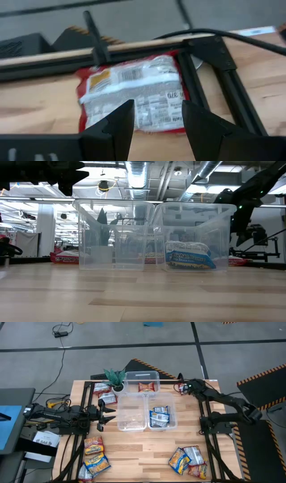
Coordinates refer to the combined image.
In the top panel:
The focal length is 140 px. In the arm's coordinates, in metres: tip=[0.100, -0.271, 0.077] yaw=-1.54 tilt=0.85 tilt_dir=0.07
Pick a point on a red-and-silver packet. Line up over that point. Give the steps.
Red-and-silver packet: at (134, 95)
Going straight down, the gripper lands at: (155, 121)
Offset right in the picture: about -0.022 m
Offset up in the picture: about 0.029 m
Picture right, in the arm's axes = (cos(yaw), sin(yaw)) = (cos(-1.54), sin(-1.54)) = (0.031, -1.000)
Picture up, in the arm's axes = (-sin(yaw), cos(yaw)) = (1.000, 0.031)
Move = offset right * picture right + offset up * picture up = -0.022 * (0.031, -1.000) + 0.029 * (1.000, 0.031) = (0.028, 0.023) m
Goal = tip + move = (0.100, -0.271) + (0.028, 0.023) = (0.128, -0.248) m
Distance to move = sqrt(0.028^2 + 0.023^2) = 0.036 m
Already lined up (within 0.02 m)? 0.036 >= 0.02, so no
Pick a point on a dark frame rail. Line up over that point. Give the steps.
Dark frame rail: at (219, 76)
Going straight down, the gripper lands at: (155, 121)
Offset right in the picture: about 0.093 m
Offset up in the picture: about 0.069 m
Picture right, in the arm's axes = (cos(yaw), sin(yaw)) = (cos(-1.54), sin(-1.54)) = (0.031, -1.000)
Picture up, in the arm's axes = (-sin(yaw), cos(yaw)) = (1.000, 0.031)
Move = offset right * picture right + offset up * picture up = 0.093 * (0.031, -1.000) + 0.069 * (1.000, 0.031) = (0.072, -0.091) m
Goal = tip + move = (0.100, -0.271) + (0.072, -0.091) = (0.172, -0.362) m
Distance to move = sqrt(0.072^2 + (-0.091)^2) = 0.116 m
Already lined up (within 0.02 m)? 0.116 >= 0.02, so no
